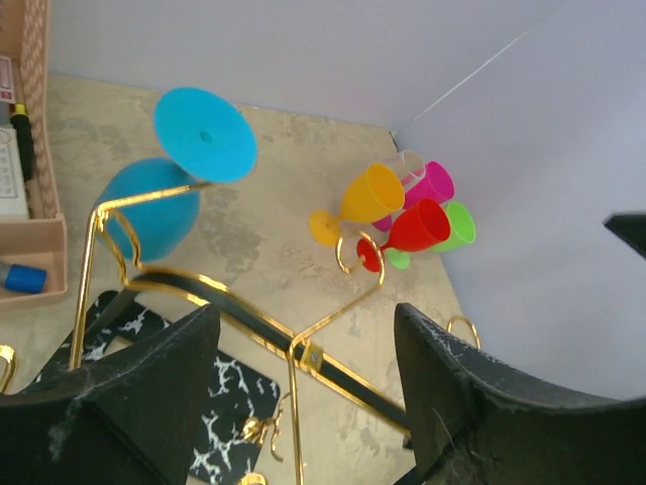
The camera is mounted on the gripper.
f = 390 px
<question>Give me the range from the camera to the surface at column 580, row 293. Tell me briefly.</question>
<answer>Depth: 771 millimetres.</answer>
<question>Find the depth of the surface at column 344, row 297. Tell me briefly.</question>
<answer>I'd say 707 millimetres.</answer>
<question>Is the surface at column 21, row 67 nearer to the point the photo was taken from than the surface at column 550, row 265?</question>
<answer>yes</answer>
<question>how far away is the surface at column 254, row 18 from the camera in this shot
Tell me briefly.</question>
<answer>562 millimetres.</answer>
